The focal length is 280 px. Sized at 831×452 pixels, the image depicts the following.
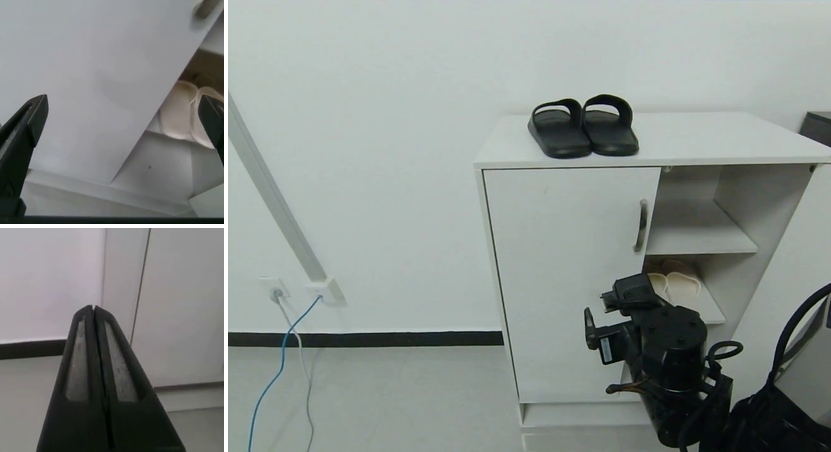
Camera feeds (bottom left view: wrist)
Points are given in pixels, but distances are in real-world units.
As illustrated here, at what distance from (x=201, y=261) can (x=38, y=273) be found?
1.298 feet

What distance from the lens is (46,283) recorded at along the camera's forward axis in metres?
0.714

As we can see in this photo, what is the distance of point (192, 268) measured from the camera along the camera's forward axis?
1.582ft

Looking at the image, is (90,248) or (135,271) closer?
(135,271)

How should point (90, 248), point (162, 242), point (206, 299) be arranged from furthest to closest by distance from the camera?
1. point (90, 248)
2. point (206, 299)
3. point (162, 242)

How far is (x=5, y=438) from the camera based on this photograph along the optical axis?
27.29 inches

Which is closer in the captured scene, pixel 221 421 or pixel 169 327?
pixel 169 327

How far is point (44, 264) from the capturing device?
26.70 inches

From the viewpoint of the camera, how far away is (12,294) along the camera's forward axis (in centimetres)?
71.1

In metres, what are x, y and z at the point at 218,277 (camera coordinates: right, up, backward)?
(0.179, 0.108, -0.508)

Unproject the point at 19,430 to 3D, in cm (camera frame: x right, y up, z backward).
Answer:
(-24.2, -23.4, -71.1)

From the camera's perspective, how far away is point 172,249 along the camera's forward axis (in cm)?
44.5

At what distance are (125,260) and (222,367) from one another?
0.436m

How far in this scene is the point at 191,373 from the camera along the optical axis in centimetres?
69.8

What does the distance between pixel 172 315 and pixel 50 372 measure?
44.1 cm

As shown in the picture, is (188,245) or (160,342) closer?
(188,245)

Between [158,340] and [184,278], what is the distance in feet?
0.469

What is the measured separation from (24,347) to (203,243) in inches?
22.67

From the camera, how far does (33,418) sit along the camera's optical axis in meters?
0.738

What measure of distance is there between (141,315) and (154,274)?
83 millimetres

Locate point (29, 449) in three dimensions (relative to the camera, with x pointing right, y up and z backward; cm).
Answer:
(-20.4, -26.9, -68.0)

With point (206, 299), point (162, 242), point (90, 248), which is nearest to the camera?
point (162, 242)

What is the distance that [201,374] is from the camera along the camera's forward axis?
711 millimetres
